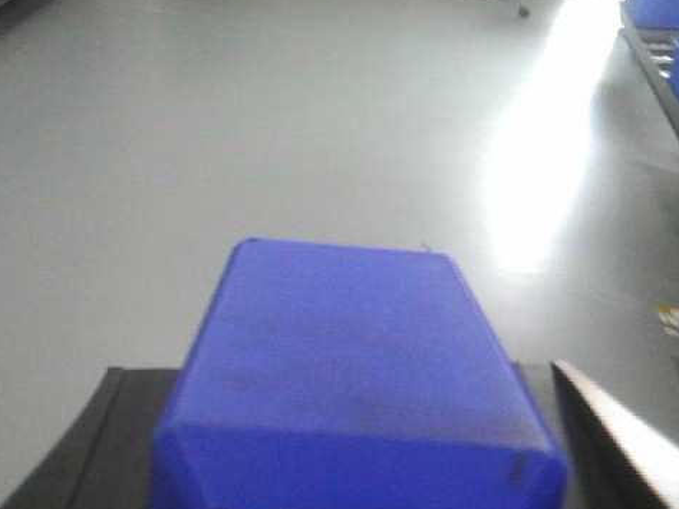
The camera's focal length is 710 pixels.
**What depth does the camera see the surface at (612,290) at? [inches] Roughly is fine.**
72 in.

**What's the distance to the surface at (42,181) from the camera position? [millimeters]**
1915 mm.

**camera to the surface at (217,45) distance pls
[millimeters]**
2824 mm.

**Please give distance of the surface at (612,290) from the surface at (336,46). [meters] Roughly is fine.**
1.66 m.

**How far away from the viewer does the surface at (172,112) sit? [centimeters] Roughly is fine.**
232 cm.

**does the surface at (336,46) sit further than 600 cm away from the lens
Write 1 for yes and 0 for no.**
0

